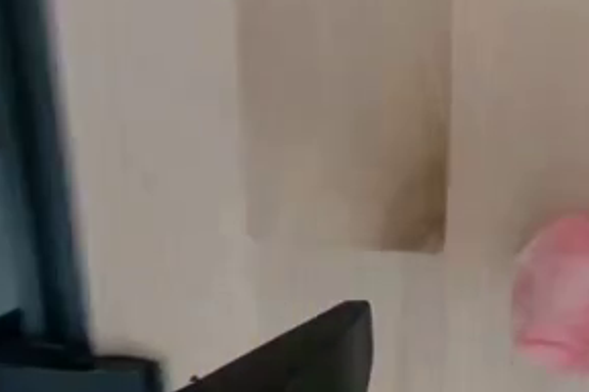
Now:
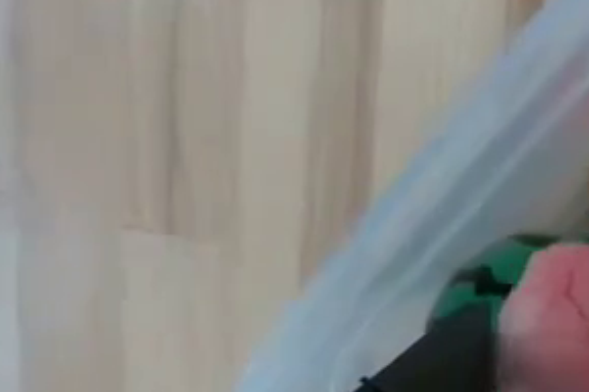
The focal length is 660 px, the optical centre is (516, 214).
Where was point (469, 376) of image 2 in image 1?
on the gripper
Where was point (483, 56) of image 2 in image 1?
out of view
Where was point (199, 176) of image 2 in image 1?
out of view
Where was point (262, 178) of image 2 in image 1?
out of view
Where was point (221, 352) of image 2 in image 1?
out of view
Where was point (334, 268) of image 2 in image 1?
out of view
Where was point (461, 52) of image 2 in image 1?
out of view
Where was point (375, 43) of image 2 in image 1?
out of view
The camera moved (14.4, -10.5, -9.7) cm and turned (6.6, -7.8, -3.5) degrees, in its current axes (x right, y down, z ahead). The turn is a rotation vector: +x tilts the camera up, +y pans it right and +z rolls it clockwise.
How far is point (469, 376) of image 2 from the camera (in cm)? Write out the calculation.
Same point in image 1: it moves with the camera, so can't triangulate
Depth ≈ 7.8 cm
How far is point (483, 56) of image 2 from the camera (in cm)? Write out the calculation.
Same point in image 1: out of view, so can't triangulate
Depth ≈ 17.3 cm
